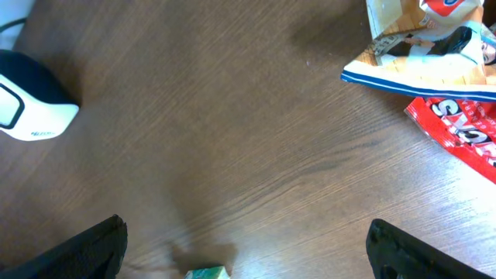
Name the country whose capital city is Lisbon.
Lisbon is the capital of Portugal.
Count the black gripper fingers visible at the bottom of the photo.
Two black gripper fingers are visible.
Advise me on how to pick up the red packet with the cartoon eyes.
Pinch it gently by an edge so that the packet and whatever may be inside aren't crushed.
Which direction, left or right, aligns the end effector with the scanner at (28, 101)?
Left
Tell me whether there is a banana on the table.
No, there isn't a banana.
